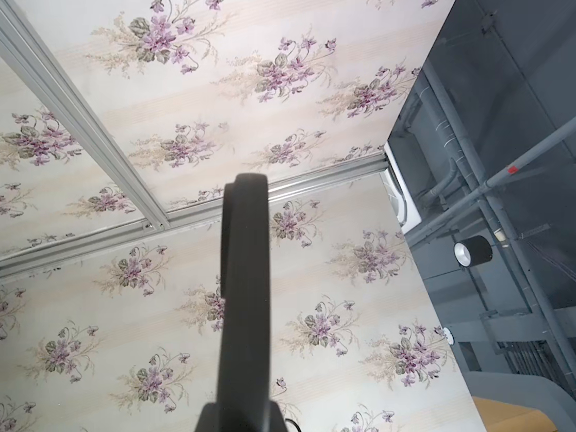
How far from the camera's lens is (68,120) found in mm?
391

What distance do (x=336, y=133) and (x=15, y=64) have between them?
1.926ft

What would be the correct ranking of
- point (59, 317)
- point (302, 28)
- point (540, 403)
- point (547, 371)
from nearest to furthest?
point (302, 28) < point (59, 317) < point (540, 403) < point (547, 371)

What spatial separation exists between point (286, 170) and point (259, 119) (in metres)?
0.203

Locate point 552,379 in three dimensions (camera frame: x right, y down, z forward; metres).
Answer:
(1.644, 0.967, 2.431)

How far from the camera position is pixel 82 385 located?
69.8cm

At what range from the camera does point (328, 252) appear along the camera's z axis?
845mm

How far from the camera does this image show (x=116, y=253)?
0.790 metres

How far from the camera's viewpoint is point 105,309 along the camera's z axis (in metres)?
0.750

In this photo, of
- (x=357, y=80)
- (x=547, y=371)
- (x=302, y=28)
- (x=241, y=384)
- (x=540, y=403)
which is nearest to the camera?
(x=241, y=384)

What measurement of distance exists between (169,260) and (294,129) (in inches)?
15.93

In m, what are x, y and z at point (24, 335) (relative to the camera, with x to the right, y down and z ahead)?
(-0.599, 0.254, 0.713)

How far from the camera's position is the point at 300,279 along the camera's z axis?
0.820 m

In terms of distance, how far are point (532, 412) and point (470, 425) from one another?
1.780 m

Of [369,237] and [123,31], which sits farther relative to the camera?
[369,237]

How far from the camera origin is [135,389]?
0.710m

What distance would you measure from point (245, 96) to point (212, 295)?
0.430 metres

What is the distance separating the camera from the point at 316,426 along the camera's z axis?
2.395ft

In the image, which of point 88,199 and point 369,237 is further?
point 369,237

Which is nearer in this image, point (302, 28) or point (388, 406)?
point (302, 28)

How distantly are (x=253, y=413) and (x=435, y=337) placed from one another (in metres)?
0.837

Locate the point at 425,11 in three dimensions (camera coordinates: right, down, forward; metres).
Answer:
(0.201, -0.289, 0.559)

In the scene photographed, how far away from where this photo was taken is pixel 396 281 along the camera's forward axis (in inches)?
33.05
